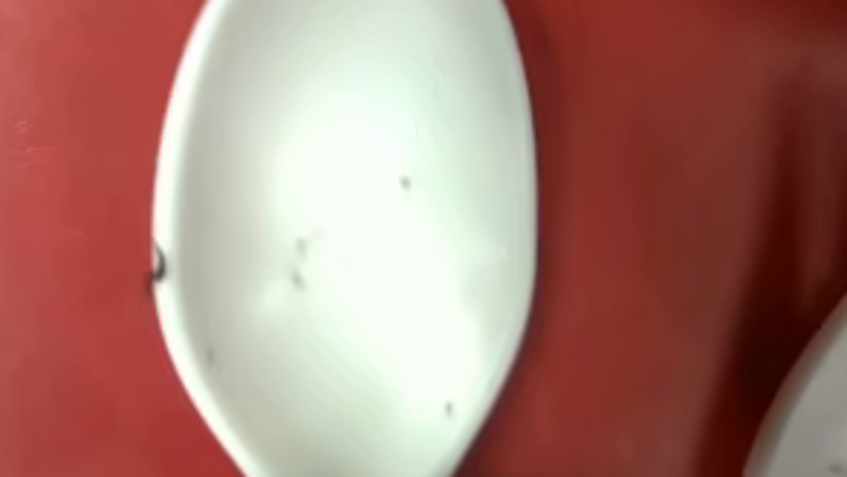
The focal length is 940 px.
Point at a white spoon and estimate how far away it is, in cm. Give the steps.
Location: (348, 183)
Endpoints: (157, 306), (527, 306)
Size in pixels = 527 - 157 = 370 px
Physical size: about 3.4 cm
Distance = focal length * physical size / size in pixels = 940 * 3.4 / 370 = 8.6 cm
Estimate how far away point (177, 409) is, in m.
0.094
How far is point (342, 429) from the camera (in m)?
0.085
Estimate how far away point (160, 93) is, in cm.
8.6
